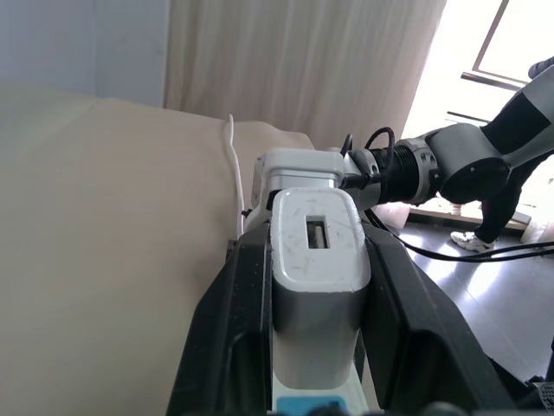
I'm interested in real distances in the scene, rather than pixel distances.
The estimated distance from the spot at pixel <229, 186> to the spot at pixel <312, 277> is 37.3 cm.
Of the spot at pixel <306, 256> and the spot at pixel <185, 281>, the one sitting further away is the spot at pixel <185, 281>.
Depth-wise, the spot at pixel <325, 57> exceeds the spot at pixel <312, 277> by 108.3 cm.
